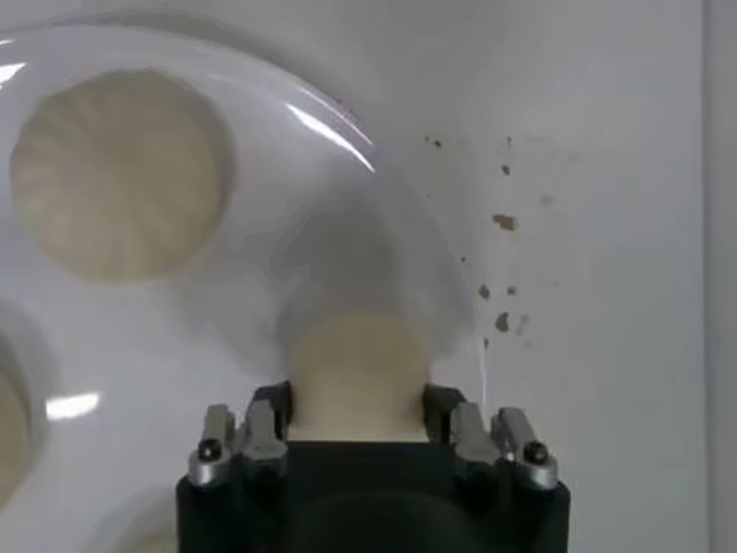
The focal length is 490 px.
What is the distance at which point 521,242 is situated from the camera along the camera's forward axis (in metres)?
0.28

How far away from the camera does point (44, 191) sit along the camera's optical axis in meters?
0.19

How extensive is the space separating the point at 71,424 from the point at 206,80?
0.522 feet

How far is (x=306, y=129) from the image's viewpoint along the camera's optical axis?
22.4 centimetres

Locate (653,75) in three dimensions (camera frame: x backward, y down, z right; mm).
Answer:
(-317, -124, 177)

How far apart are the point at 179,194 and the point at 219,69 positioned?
0.06 meters

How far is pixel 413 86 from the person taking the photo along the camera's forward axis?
264 millimetres

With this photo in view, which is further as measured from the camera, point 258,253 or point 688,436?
point 688,436

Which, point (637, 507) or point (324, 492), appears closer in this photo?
point (324, 492)

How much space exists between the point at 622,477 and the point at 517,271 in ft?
0.46

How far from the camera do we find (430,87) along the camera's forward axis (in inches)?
10.50

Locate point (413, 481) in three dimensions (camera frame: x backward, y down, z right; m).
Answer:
(-0.147, 0.061, 0.013)

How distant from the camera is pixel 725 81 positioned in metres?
0.34

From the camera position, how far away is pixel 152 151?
19.8 centimetres

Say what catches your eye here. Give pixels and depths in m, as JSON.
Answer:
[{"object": "plate", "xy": [230, 322], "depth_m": 0.224}]

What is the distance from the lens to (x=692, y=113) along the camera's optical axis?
1.071 ft

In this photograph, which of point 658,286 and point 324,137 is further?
point 658,286

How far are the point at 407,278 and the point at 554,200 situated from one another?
108 mm
